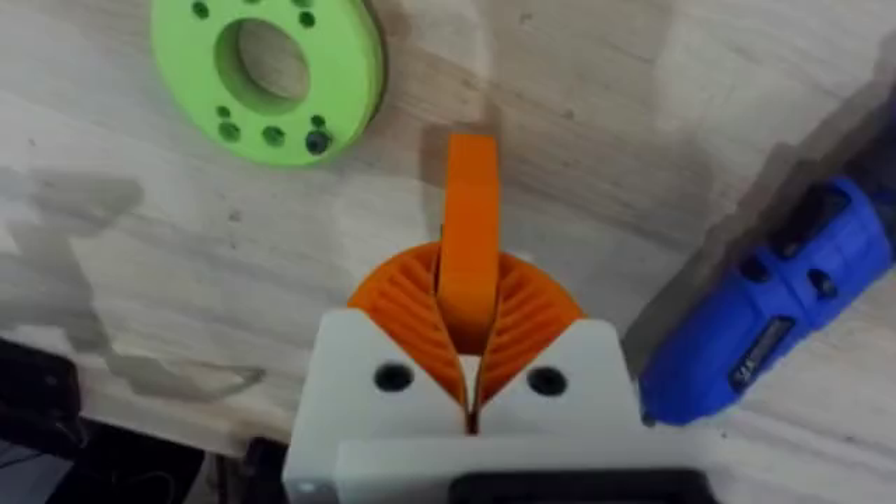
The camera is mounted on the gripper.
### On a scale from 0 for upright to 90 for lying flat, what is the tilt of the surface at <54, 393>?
Around 87°.

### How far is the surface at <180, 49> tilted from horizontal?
Around 3°.

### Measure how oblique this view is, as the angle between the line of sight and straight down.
Around 37°.

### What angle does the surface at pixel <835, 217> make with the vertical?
Around 60°.

